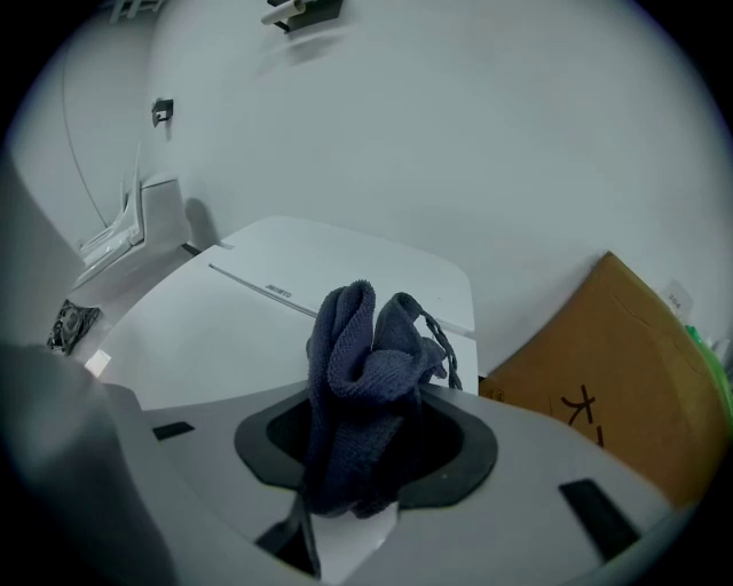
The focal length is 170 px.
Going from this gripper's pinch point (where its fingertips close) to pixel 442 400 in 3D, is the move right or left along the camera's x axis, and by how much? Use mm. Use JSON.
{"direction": "right", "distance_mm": 40}

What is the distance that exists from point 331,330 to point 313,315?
0.081 meters

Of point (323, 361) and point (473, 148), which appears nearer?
point (323, 361)

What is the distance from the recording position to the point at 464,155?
9.58 inches

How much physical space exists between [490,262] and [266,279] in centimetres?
42.6

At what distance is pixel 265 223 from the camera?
287 mm

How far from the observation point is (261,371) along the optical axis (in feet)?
0.376

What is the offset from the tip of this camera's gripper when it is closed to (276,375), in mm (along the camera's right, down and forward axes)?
(-62, 8, 8)

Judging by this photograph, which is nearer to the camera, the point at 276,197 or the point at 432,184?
the point at 432,184

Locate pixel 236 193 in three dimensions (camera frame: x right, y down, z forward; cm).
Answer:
(-49.5, -38.1, 50.7)

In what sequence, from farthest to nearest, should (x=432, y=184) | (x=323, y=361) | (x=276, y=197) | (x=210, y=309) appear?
(x=276, y=197) → (x=432, y=184) → (x=210, y=309) → (x=323, y=361)

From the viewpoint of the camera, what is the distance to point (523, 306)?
1.159 ft

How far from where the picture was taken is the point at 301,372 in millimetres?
120

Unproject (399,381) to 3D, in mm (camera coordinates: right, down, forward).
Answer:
(13, 36, 67)

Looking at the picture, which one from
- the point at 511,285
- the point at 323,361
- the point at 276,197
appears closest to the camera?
the point at 323,361

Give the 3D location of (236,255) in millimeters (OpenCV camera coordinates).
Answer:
(-187, -55, 209)

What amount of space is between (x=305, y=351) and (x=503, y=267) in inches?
16.57

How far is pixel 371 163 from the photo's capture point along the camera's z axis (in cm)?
31.7

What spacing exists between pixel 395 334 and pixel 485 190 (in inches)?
13.78

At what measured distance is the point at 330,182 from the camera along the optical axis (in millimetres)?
376

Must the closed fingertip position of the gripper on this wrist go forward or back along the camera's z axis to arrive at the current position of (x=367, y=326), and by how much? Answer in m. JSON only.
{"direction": "back", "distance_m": 0.022}

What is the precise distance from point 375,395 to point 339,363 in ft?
0.066

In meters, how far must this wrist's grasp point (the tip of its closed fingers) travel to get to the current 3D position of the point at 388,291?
0.110

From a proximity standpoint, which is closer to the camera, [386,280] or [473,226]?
[386,280]

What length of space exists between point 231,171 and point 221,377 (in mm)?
732

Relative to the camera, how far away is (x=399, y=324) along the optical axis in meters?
0.095

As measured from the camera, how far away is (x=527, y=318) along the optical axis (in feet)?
1.199
